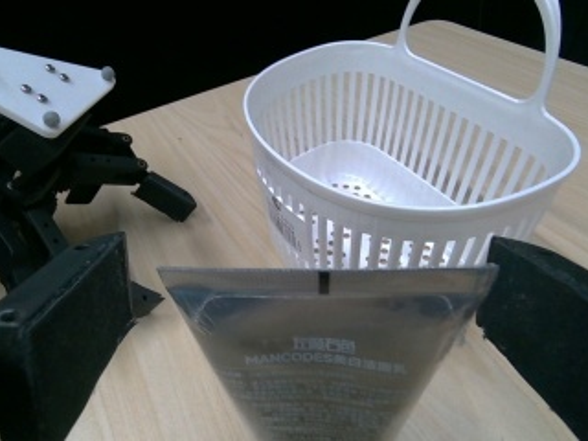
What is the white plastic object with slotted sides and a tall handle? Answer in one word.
Basket

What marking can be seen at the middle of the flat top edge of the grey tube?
There is a small dark rectangular mark there.

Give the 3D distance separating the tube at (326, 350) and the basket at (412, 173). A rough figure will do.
207 millimeters

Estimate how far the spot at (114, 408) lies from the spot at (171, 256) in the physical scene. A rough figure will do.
102 millimeters

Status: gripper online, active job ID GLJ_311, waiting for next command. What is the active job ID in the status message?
The active job ID is GLJ_311.

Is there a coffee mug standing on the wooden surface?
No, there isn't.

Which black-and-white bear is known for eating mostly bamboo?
The giant panda

